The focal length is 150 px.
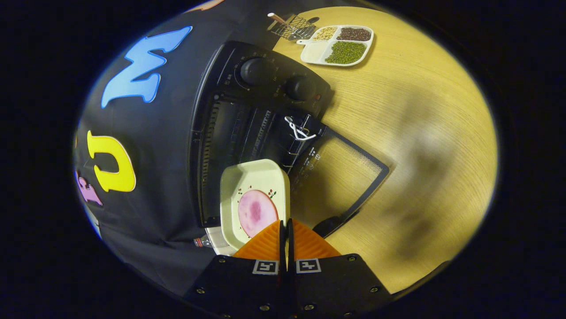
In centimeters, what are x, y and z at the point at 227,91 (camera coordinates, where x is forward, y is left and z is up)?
(11.7, 5.7, 8.1)

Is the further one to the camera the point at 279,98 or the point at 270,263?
the point at 279,98

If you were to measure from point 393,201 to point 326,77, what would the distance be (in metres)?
0.248

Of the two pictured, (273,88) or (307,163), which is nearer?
(273,88)

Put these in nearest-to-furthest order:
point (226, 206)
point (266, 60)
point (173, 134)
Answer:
point (266, 60) → point (226, 206) → point (173, 134)

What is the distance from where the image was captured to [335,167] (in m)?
0.173

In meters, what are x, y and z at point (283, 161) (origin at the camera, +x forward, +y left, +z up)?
(0.210, 0.001, 0.002)

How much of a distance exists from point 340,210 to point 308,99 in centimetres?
16.6

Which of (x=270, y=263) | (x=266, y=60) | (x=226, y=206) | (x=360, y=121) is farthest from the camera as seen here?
(x=226, y=206)

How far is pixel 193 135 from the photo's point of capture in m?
0.129

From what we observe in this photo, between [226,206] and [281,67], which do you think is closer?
[281,67]

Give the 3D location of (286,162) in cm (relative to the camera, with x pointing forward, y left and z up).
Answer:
(20.8, -0.3, 0.0)

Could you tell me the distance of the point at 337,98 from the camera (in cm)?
19.5

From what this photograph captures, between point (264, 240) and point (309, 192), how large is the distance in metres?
0.128

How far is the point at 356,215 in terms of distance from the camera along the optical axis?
0.591 feet

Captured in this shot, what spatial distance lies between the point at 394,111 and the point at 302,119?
0.134 m

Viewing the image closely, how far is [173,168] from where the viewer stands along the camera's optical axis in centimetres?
47.5

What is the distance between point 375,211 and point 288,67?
0.778 feet

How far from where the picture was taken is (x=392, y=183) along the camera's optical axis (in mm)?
142

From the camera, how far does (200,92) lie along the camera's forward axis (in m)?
0.103

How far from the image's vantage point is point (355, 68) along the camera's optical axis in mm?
156

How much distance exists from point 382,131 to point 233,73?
19.0cm

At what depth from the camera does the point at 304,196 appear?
219 mm
